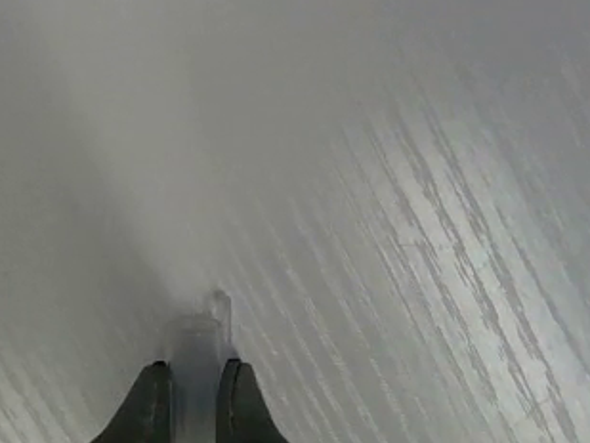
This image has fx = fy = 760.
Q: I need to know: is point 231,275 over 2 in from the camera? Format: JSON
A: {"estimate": true}
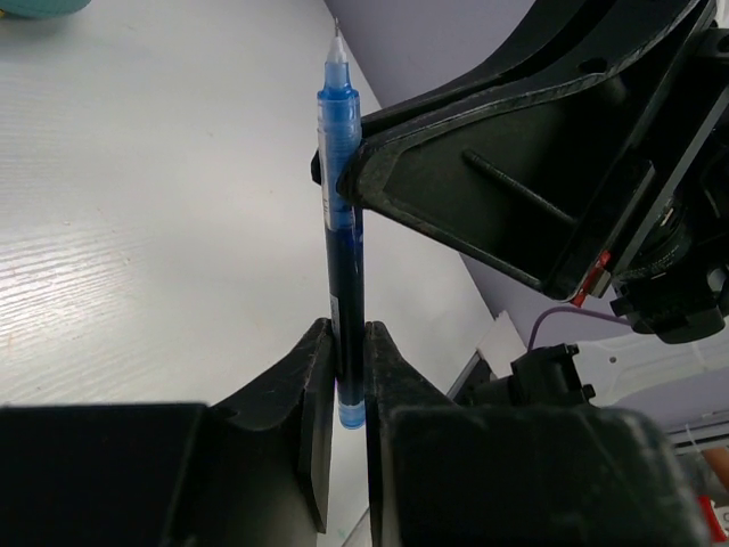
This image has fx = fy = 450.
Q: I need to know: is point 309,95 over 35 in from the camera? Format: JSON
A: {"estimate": false}
